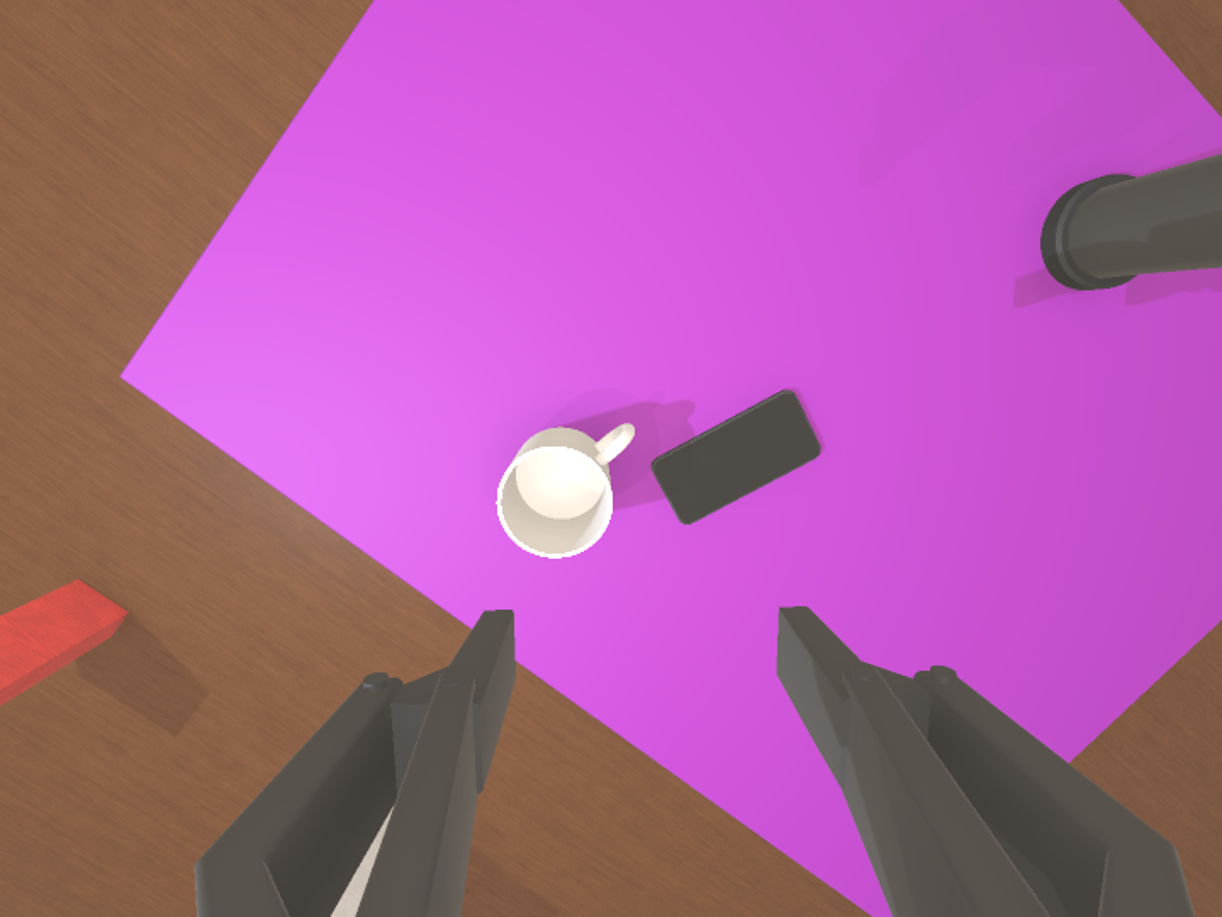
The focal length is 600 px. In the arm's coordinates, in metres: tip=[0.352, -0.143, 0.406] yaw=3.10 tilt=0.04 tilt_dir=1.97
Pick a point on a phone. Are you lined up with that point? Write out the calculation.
Phone: pixel (737, 457)
Where the gripper would land: (608, 424)
Error right in the image ~ 0.113 m
Error up in the image ~ -0.028 m
Image right, in the arm's axes = (cos(yaw), sin(yaw)) = (cos(3.10), sin(3.10)) = (-0.999, 0.042)
Image up, in the arm's axes = (-sin(yaw), cos(yaw)) = (-0.042, -0.999)
Move = error right * image right + error up * image up = 0.113 * (-0.999, 0.042) + (-0.028) * (-0.042, -0.999) = (-0.112, 0.033) m
Goal = tip + move = (0.352, -0.143) + (-0.112, 0.033) = (0.240, -0.110) m
Distance to move = sqrt((-0.112)**2 + 0.033**2) = 0.117 m
Lined up (within 0.02 m)? 0.117 >= 0.02, so no
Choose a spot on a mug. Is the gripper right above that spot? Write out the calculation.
Mug: pixel (560, 489)
Where the gripper would land: (608, 424)
Error right in the image ~ -0.043 m
Error up in the image ~ -0.057 m
Image right, in the arm's axes = (cos(yaw), sin(yaw)) = (cos(3.10), sin(3.10)) = (-0.999, 0.042)
Image up, in the arm's axes = (-sin(yaw), cos(yaw)) = (-0.042, -0.999)
Move = error right * image right + error up * image up = -0.043 * (-0.999, 0.042) + (-0.057) * (-0.042, -0.999) = (0.045, 0.055) m
Goal = tip + move = (0.352, -0.143) + (0.045, 0.055) = (0.397, -0.088) m
Distance to move = sqrt(0.045**2 + 0.055**2) = 0.071 m
Lined up (within 0.02 m)? 0.071 >= 0.02, so no
